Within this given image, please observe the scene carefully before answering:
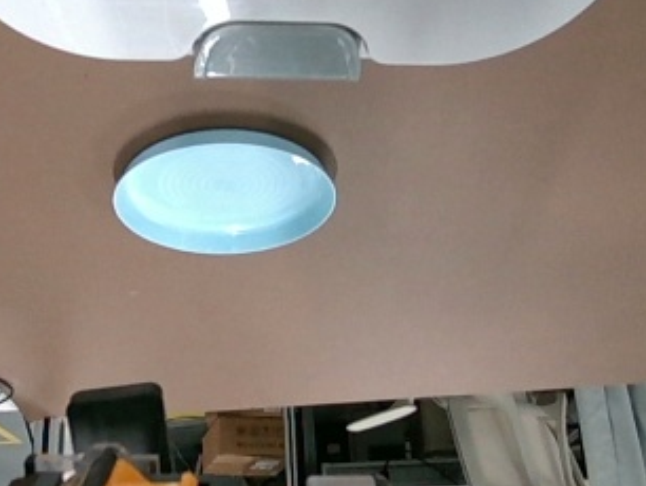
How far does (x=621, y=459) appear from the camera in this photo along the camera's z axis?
184.0 centimetres

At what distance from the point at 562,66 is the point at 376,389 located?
742mm

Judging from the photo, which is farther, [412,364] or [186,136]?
[412,364]

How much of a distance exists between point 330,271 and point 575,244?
243 millimetres

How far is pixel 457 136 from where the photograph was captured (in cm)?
64.0

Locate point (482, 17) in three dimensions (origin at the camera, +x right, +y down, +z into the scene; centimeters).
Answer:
(5.6, -8.0, 30.0)

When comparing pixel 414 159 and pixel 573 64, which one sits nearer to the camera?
pixel 573 64

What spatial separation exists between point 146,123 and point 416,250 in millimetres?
324

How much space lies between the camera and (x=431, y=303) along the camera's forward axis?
938mm

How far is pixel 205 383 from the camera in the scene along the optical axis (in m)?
1.143

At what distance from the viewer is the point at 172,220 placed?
2.326ft

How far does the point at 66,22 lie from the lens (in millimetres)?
281

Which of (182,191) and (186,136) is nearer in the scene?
(186,136)

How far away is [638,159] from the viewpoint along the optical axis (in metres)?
0.691

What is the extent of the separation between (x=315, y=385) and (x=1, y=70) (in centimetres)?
76.0

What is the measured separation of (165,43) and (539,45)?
0.329m

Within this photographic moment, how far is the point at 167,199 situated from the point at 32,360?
1.476 feet

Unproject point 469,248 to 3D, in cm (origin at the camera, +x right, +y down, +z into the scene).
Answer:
(14.2, 0.6, 81.5)

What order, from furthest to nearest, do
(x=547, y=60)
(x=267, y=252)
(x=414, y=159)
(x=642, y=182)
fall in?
1. (x=267, y=252)
2. (x=642, y=182)
3. (x=414, y=159)
4. (x=547, y=60)

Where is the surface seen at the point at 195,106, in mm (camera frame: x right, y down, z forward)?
(-92, -97, 581)

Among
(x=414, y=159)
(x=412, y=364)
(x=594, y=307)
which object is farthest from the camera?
(x=412, y=364)

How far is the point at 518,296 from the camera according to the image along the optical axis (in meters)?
0.936

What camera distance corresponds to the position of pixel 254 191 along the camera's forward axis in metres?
0.682
